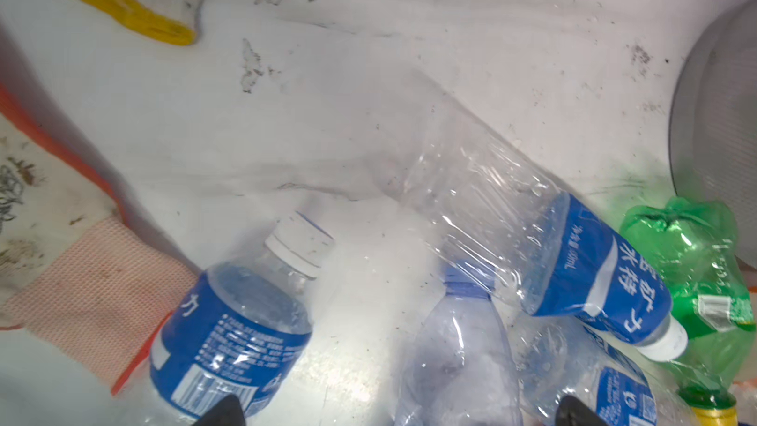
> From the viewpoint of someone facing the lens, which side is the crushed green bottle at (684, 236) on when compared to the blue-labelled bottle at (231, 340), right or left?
left
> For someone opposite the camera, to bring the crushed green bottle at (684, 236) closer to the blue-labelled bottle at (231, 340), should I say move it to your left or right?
right
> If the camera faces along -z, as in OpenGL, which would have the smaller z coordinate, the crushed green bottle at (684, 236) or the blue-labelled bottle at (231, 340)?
the crushed green bottle
